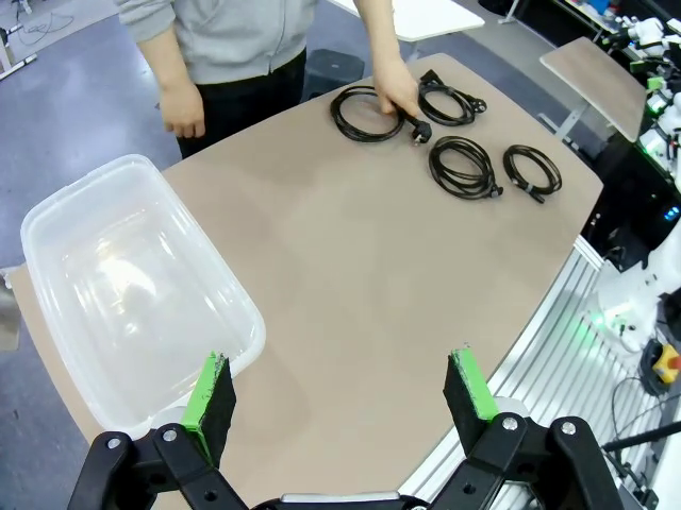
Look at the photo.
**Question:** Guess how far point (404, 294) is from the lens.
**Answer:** 57.7 centimetres

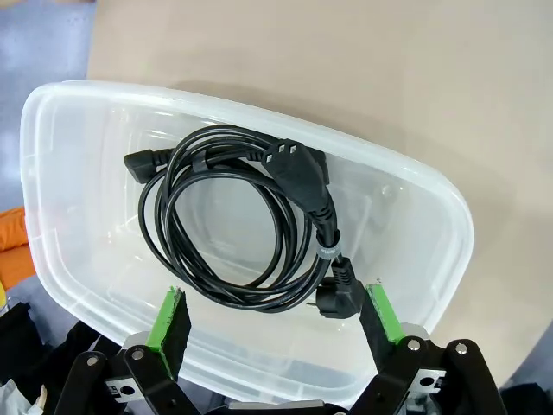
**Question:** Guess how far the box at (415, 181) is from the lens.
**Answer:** 14.3 centimetres

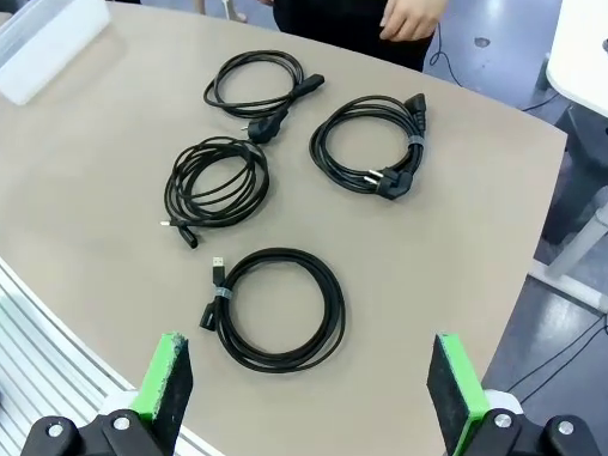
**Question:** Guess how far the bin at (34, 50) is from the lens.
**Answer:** 70.3 centimetres

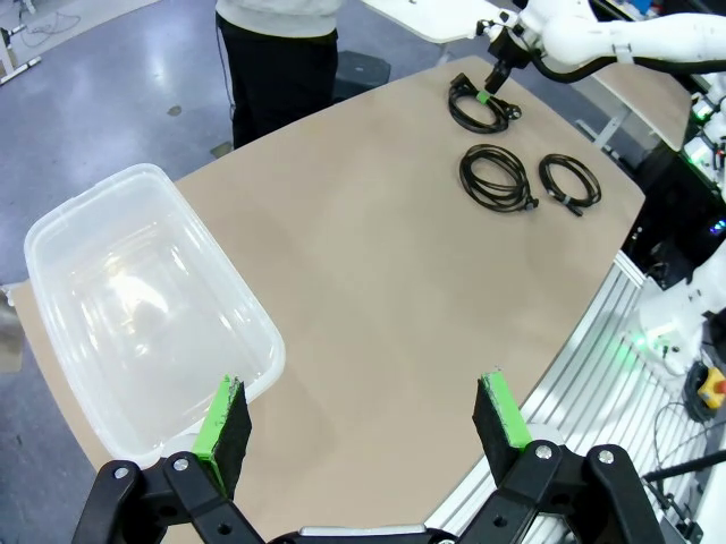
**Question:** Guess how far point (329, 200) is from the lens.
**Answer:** 63.8 centimetres

